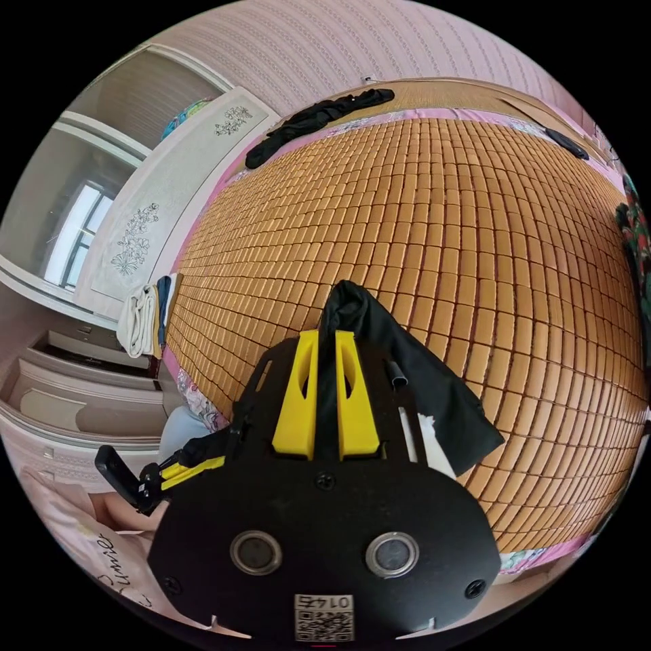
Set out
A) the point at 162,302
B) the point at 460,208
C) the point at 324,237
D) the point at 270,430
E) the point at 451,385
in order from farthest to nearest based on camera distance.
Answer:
the point at 162,302 > the point at 324,237 > the point at 460,208 > the point at 451,385 > the point at 270,430

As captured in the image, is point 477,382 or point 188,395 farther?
point 188,395

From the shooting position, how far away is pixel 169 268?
0.759m

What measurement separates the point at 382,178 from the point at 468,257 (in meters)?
0.212

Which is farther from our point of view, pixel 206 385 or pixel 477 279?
pixel 206 385

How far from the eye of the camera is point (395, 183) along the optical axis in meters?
0.245

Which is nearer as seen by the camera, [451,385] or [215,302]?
[451,385]

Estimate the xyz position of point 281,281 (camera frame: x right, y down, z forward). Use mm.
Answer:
(-75, -83, 299)

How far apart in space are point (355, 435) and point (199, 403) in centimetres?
41.6

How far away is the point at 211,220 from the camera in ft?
2.115

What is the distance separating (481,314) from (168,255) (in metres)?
1.197

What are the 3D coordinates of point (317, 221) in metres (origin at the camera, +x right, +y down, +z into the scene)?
(-0.017, -0.196, 0.303)

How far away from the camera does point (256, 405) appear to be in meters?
0.071

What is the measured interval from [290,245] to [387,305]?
21.4cm

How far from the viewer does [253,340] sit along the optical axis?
11.65 inches

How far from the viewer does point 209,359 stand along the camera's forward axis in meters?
0.352

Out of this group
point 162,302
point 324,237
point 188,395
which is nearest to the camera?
point 324,237

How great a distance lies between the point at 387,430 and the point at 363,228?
10.62 inches

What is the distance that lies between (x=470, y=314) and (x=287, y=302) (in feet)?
0.793

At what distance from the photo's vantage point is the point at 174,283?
22.17 inches

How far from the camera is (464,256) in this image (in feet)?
0.577

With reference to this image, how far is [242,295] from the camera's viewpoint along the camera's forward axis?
344mm

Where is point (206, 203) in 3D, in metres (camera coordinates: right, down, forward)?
(-0.673, -0.722, 0.796)
